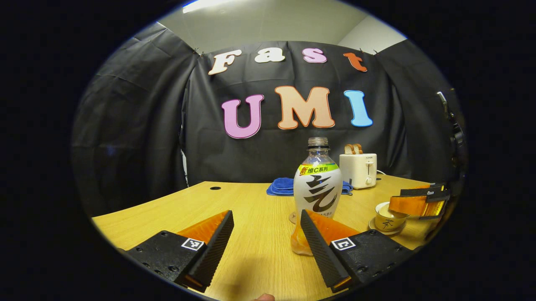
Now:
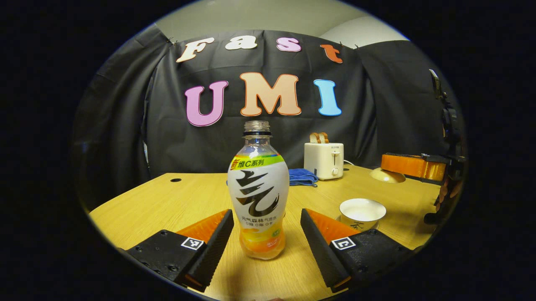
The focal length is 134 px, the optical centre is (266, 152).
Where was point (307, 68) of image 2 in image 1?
[335, 79]
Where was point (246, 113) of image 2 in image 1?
[283, 127]
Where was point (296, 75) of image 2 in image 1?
[327, 88]
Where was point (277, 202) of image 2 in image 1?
[334, 200]
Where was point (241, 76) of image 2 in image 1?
[275, 90]
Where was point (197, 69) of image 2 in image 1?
[231, 82]
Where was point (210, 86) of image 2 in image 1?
[246, 99]
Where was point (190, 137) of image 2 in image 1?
[228, 148]
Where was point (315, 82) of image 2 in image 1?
[345, 93]
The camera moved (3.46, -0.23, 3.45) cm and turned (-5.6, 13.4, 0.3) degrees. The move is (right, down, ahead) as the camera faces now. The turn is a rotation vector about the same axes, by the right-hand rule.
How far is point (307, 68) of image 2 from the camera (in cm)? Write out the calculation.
In image 1: (335, 79)
Lens distortion: too large to triangulate
Depth: about 71.3 cm
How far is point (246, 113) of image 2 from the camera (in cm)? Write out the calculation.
In image 1: (283, 127)
Lens distortion: too large to triangulate
Depth: about 68.4 cm
